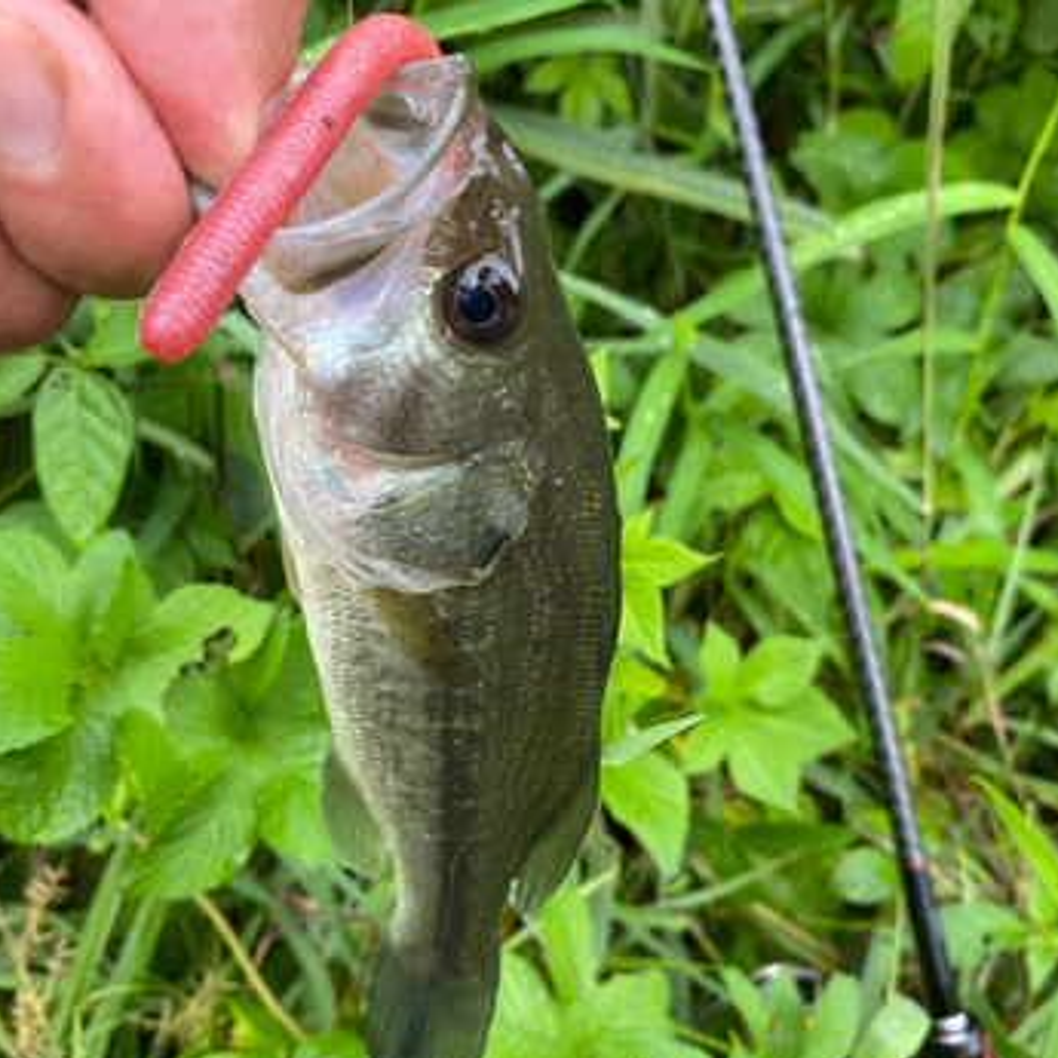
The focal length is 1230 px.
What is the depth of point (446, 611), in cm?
19.8
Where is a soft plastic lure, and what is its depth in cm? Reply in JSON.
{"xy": [274, 182], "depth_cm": 14.4}
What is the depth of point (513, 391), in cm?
18.8
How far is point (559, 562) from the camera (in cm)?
20.0
